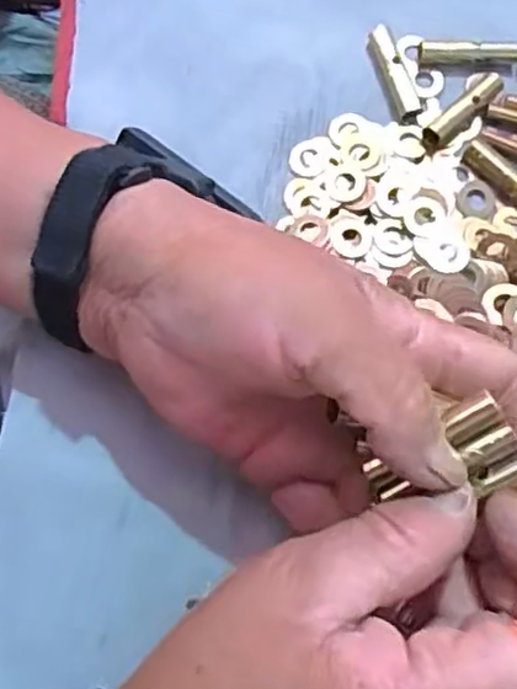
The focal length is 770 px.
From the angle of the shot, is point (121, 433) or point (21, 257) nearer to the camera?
point (21, 257)

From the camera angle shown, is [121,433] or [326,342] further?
[121,433]

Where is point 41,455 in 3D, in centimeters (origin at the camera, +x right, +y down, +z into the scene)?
(-8.4, 4.2, 30.3)

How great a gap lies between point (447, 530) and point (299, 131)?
18.1 centimetres

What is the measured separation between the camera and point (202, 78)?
32.5 centimetres

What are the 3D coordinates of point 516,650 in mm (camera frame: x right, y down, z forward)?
(55, 64, 177)

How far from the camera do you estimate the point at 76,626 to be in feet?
0.940

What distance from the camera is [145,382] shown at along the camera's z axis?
249 millimetres

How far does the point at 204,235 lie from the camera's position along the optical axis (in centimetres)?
22.8

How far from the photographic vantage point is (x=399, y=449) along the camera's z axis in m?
0.214

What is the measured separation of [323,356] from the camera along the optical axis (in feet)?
0.693

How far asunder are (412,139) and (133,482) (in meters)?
0.179

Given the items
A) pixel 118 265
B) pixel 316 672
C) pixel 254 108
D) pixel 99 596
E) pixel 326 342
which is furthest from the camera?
pixel 254 108

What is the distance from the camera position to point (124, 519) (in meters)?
0.295

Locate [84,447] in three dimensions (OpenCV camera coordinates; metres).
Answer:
(-0.067, 0.038, 0.300)

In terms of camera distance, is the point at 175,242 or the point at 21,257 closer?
the point at 175,242

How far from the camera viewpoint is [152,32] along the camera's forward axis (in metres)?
0.327

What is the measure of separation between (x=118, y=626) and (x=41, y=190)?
15.5cm

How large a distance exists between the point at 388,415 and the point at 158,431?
4.53 inches

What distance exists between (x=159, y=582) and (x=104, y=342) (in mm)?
91

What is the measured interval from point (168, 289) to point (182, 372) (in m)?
0.028

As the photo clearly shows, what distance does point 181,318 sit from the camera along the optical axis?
0.226 meters

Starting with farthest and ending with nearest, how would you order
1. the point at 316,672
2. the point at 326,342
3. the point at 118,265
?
the point at 118,265
the point at 326,342
the point at 316,672
